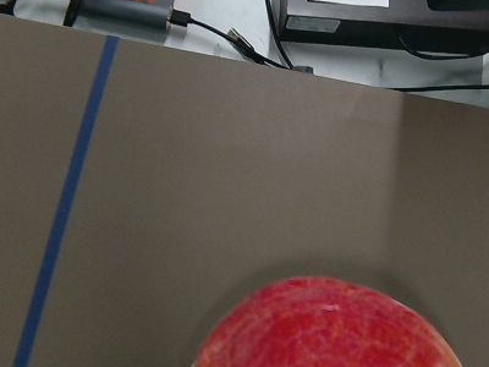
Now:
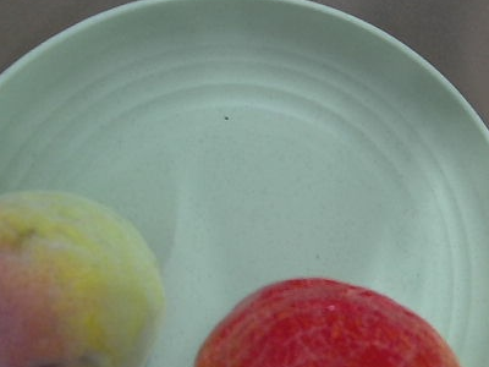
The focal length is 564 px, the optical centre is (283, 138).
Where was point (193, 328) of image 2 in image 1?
out of view
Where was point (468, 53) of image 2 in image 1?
[439, 296]
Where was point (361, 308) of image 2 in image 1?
on the gripper
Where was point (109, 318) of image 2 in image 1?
out of view
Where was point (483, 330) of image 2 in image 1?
out of view
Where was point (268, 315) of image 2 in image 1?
on the gripper
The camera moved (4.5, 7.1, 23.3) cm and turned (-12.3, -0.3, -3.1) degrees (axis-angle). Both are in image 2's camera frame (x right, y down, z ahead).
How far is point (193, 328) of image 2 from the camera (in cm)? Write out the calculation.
Match in image 1: out of view, so can't triangulate
Estimated depth ≈ 22.1 cm
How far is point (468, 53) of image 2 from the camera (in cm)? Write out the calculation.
Match in image 1: (439, 296)
Lens distortion: small
With the camera's turn undone = (439, 296) rotated by (12.3, 0.3, 3.1) degrees = (431, 179)
Disparity in y = 179 - 53 = 126 px
Pixels from centre = 179 - 138 = 41 px
Depth = (focal length × move down - pixels from centre × move ahead) / disparity = (564 × 7.1 - 41 × 23.3) / 126 = (4004.4 - 955.3) / 126 = 3049.1 / 126 = 24.2 cm
